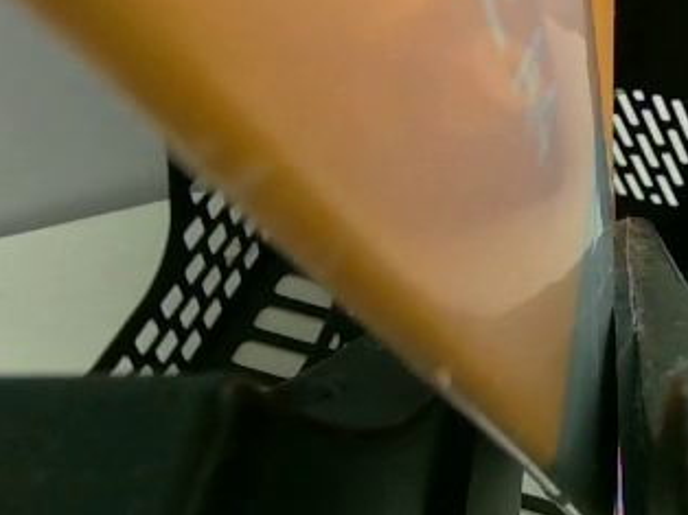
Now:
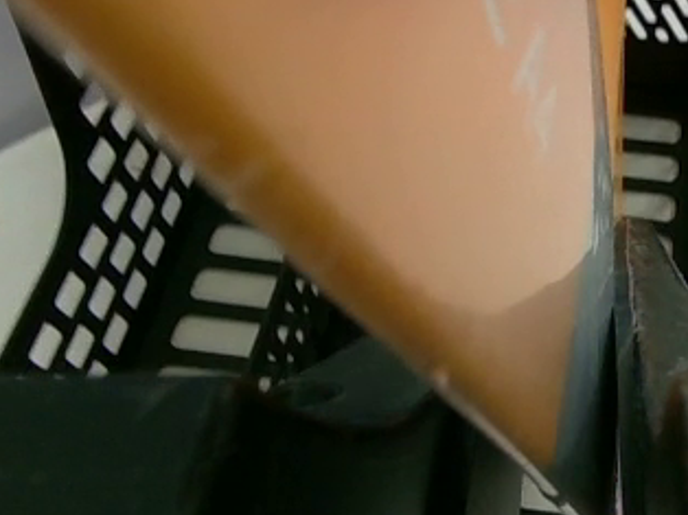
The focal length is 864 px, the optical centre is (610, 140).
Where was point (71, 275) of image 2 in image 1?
[150, 322]
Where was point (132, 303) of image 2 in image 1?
[192, 354]
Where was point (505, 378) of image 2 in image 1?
on the gripper
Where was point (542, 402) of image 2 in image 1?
on the gripper
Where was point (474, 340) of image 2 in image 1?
on the gripper
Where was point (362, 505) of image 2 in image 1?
on the gripper
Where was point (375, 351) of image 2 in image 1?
on the gripper
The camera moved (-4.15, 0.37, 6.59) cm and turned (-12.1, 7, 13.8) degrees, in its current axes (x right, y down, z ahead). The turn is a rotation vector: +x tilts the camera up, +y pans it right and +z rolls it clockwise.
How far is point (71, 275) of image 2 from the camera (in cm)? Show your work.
Match in image 1: (150, 322)
Lens distortion: too large to triangulate
Estimated depth ≈ 31.5 cm
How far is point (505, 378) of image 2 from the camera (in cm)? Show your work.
Match in image 1: it moves with the camera, so can't triangulate
Estimated depth ≈ 8.2 cm
